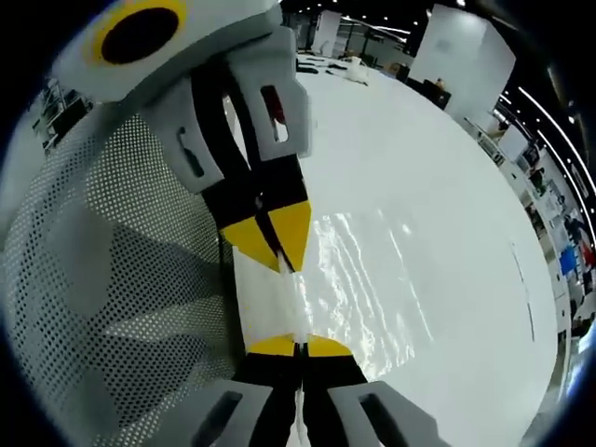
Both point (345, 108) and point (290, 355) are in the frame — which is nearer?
point (290, 355)

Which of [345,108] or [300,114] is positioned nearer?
[300,114]

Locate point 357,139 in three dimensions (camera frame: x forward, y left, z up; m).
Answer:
(0.305, -0.103, 0.176)

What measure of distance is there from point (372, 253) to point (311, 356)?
5.44 inches

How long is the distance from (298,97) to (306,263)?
13.8 cm

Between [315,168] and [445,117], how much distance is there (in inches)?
42.26

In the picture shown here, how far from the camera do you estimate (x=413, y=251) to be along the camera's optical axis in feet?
0.665

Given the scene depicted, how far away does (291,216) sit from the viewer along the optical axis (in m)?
0.096

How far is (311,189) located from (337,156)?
0.086 meters

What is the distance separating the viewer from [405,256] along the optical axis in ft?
0.648

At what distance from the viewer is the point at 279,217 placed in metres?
0.096

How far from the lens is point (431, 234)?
222 millimetres

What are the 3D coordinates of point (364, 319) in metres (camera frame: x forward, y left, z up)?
(0.157, -0.058, -0.072)

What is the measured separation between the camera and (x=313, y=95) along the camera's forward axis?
0.399m

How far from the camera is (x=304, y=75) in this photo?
516 mm

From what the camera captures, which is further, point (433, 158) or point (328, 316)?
point (433, 158)

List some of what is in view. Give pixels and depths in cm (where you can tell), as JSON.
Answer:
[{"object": "chair", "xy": [112, 279]}, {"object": "table", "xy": [438, 214], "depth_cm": 24.5}, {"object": "bag", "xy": [270, 303], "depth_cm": 15.4}]

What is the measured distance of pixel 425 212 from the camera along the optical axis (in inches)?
9.45
